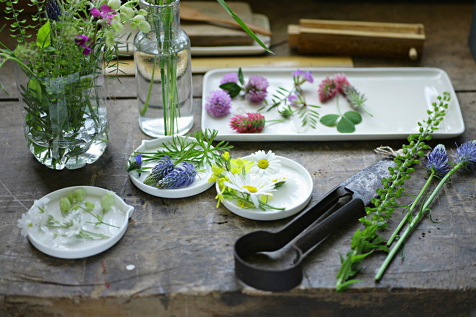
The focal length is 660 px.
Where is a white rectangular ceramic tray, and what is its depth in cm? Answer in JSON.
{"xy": [378, 88], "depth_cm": 77.2}
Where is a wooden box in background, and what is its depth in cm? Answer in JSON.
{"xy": [357, 38], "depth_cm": 83.6}
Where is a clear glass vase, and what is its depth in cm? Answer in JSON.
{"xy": [63, 117], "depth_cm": 59.4}
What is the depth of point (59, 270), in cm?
54.9
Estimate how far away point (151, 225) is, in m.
0.59
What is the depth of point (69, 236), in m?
0.57
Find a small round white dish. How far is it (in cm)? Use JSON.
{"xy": [83, 244], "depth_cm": 56.5}
